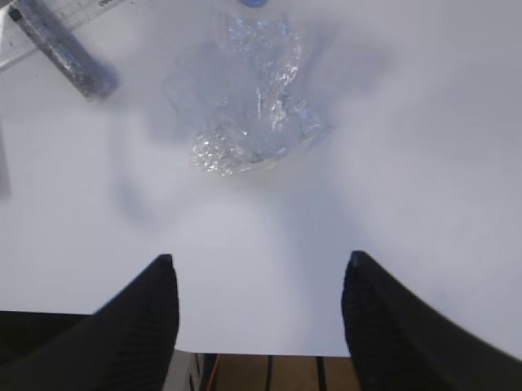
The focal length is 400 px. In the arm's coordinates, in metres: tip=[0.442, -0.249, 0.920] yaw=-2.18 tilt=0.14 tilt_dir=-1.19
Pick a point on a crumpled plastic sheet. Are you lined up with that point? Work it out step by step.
Crumpled plastic sheet: pixel (253, 106)
Spot straight below the gripper: (240, 166)
Offset right in the image ≈ 0.006 m
Offset up in the image ≈ 0.035 m
Image right, in the arm's axes = (cos(yaw), sin(yaw)) = (cos(-2.18), sin(-2.18)) = (-0.572, -0.820)
Image up, in the arm's axes = (-sin(yaw), cos(yaw)) = (0.820, -0.572)
Move = offset right × image right + offset up × image up = 0.006 × (-0.572, -0.820) + 0.035 × (0.820, -0.572) = (0.025, -0.025) m
New position = tip + move = (0.442, -0.249) + (0.025, -0.025) = (0.467, -0.274) m
Length of the move = √(0.025² + (-0.025)²) = 0.035 m
Lined up (within 0.02 m)? 0.035 ≥ 0.02, so no
